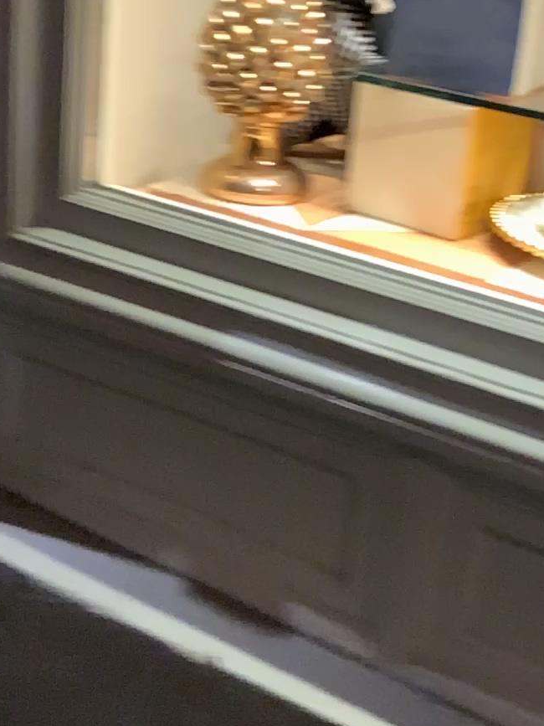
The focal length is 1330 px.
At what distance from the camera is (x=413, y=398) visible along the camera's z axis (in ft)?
3.57

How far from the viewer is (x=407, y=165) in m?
1.34

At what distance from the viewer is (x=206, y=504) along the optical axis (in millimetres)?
1281

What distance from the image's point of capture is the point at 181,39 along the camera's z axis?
4.75ft

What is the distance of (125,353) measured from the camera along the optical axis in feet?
4.16

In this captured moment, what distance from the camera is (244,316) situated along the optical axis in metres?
1.18

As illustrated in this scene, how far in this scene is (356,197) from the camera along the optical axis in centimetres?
138

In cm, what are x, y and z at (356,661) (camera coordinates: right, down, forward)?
(8, 26, 119)

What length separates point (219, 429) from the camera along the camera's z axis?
124 centimetres

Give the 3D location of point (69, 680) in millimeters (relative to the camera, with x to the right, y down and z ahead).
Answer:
(-195, 303, 1323)

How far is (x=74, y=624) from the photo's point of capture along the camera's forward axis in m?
1.29
